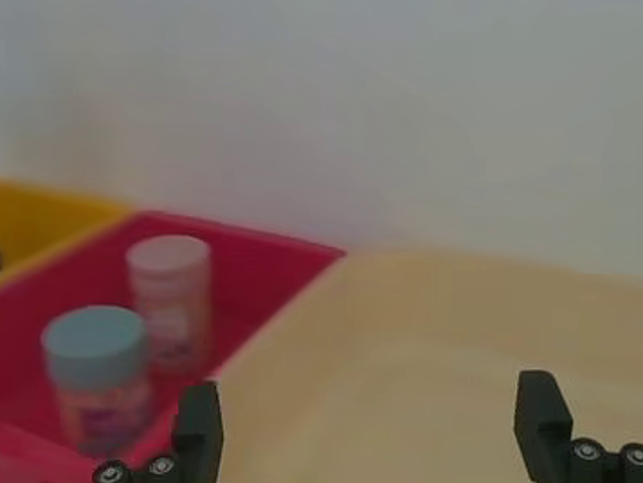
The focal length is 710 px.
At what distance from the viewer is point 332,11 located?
0.451m

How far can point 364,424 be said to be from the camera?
1.388 feet

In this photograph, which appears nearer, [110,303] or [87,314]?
[87,314]

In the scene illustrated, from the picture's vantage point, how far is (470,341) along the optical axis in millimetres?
475

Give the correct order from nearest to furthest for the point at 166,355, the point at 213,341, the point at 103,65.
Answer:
the point at 166,355, the point at 213,341, the point at 103,65

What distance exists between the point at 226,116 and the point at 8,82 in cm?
20.9

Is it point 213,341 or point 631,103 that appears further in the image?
point 213,341

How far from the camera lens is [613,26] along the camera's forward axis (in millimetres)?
383

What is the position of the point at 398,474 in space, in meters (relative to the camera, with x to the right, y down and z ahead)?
(0.043, 0.129, 0.388)

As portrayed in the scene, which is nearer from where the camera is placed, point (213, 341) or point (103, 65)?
point (213, 341)

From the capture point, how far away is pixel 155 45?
0.518m

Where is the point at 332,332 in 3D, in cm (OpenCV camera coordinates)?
(0.7, 5.7, 44.3)

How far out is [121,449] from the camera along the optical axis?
0.364m

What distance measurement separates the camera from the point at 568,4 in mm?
389

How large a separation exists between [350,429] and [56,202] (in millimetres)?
312

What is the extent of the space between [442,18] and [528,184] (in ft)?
0.377

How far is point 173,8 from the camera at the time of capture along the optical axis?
0.500m

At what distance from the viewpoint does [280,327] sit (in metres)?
0.383

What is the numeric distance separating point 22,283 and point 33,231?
0.559 feet

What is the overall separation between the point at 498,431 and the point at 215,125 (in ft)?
0.949

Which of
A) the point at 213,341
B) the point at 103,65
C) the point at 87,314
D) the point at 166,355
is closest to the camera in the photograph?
the point at 87,314

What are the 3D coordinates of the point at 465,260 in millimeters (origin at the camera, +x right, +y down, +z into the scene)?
(94, 12, 461)

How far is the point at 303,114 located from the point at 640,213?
22.7 cm
